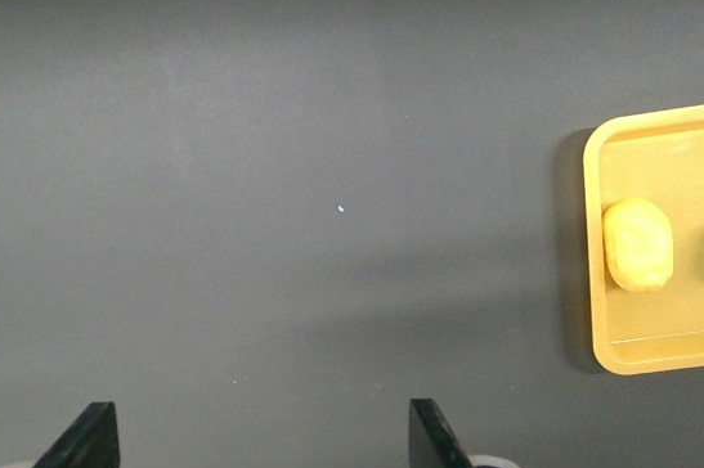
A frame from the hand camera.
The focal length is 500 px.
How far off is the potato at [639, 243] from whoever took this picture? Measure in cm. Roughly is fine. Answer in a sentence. Measured from the camera, the potato at [639, 243] is 46cm away.
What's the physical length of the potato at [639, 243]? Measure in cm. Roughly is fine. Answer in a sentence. From one end to the other, the potato at [639, 243] is roughly 9cm.
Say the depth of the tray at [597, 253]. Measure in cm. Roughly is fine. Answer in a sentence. The range from the camera to the tray at [597, 253] is 49cm.
